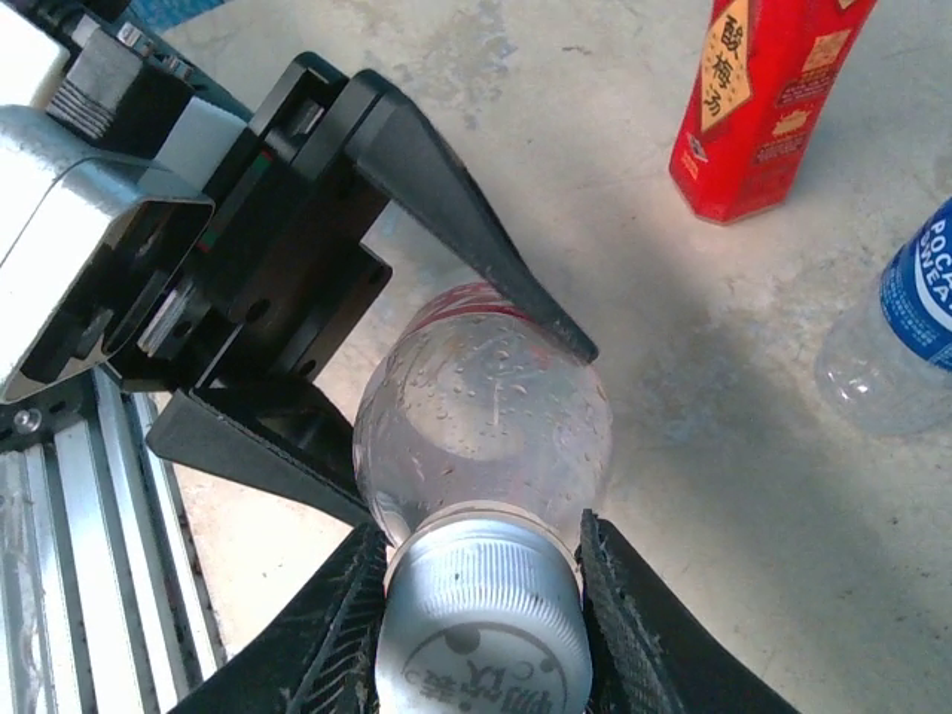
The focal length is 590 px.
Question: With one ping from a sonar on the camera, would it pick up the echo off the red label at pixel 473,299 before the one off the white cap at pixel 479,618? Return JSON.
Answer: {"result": "no"}

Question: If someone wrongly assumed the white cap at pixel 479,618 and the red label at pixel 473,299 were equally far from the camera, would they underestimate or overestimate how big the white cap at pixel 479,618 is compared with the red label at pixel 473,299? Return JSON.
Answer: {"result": "overestimate"}

